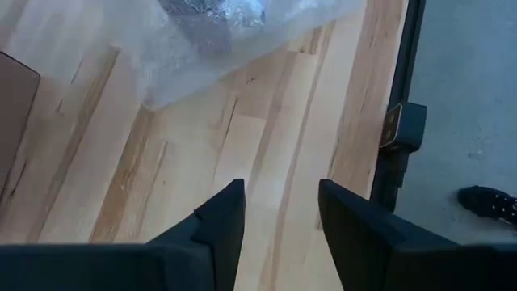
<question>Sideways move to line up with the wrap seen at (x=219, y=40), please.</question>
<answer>left by 2.7 inches</answer>
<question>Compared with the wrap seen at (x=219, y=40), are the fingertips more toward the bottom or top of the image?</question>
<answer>bottom</answer>
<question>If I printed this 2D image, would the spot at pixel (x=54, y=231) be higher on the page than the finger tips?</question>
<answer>no</answer>
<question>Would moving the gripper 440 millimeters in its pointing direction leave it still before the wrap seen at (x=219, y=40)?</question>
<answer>no</answer>
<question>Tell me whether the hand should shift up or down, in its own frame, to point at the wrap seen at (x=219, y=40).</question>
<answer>up</answer>
